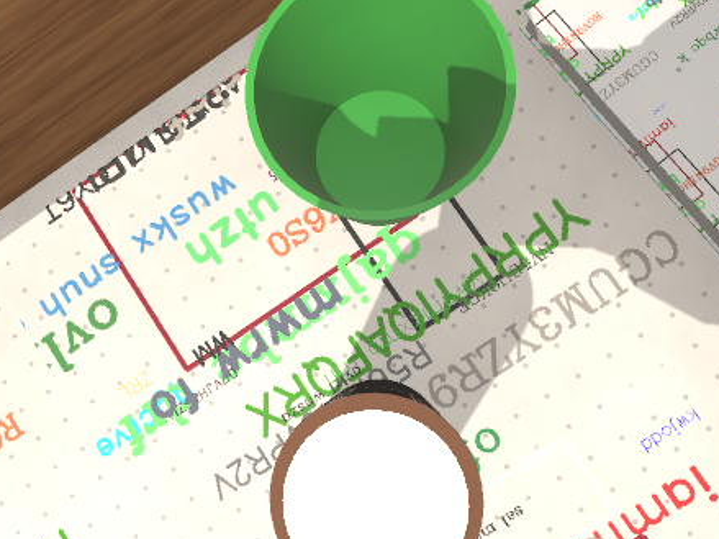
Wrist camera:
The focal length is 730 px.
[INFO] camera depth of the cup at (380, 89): 32 cm.
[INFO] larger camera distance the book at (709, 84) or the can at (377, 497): The book.
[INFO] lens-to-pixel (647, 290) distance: 31 cm.
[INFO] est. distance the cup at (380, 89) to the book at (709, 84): 13 cm.
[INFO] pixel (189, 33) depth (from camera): 94 cm.
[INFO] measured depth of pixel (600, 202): 32 cm.
